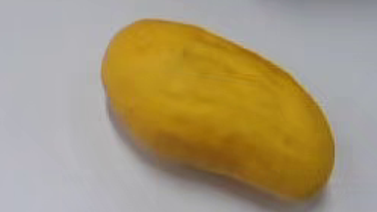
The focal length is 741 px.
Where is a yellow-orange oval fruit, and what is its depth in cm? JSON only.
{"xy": [218, 106], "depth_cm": 32.8}
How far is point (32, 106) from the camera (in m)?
0.376
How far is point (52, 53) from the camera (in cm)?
39.2
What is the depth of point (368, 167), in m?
0.375
